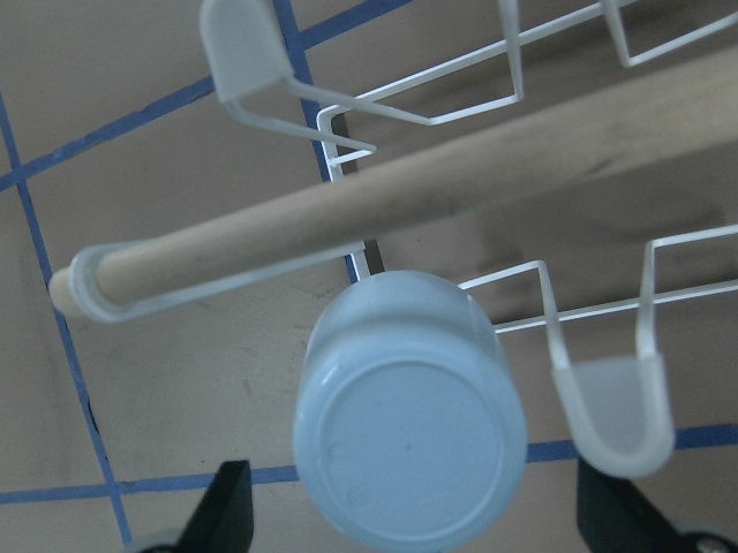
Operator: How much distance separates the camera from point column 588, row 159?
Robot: Roughly 87 millimetres.
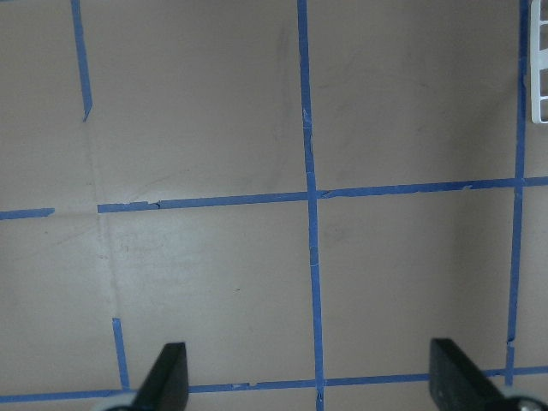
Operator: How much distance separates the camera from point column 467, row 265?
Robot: Roughly 472 millimetres.
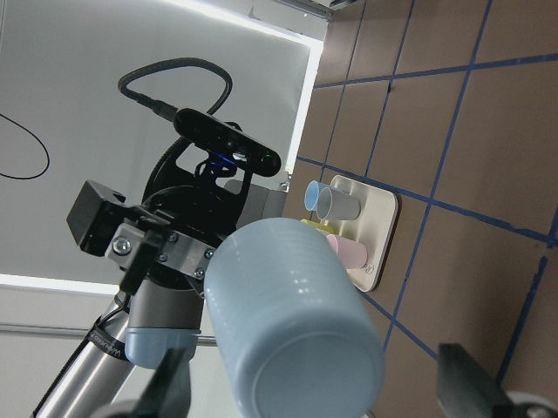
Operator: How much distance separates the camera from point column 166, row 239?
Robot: Roughly 226 millimetres.
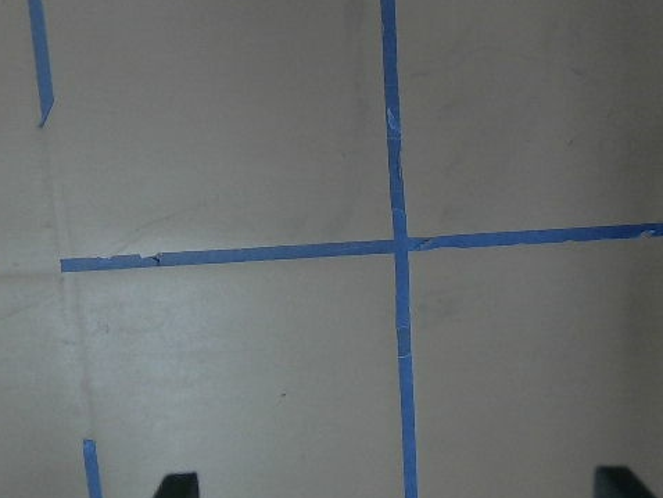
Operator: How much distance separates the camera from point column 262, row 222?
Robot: Roughly 467 millimetres.
